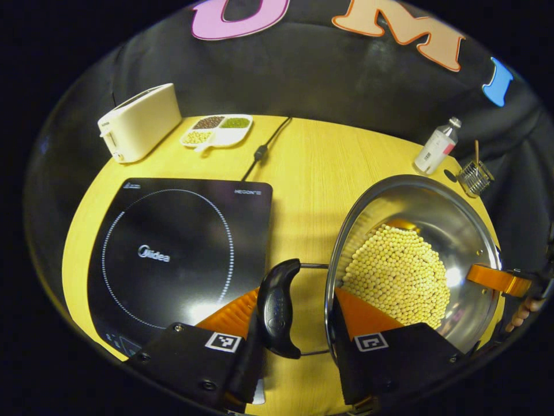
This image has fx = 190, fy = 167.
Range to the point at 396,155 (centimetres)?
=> 37.8 cm
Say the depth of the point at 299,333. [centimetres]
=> 16.8 cm
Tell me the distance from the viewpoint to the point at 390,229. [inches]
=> 7.6 in
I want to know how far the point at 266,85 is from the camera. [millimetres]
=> 369 mm
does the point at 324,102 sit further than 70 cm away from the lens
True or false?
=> false
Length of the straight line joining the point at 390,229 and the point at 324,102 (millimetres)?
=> 396 mm
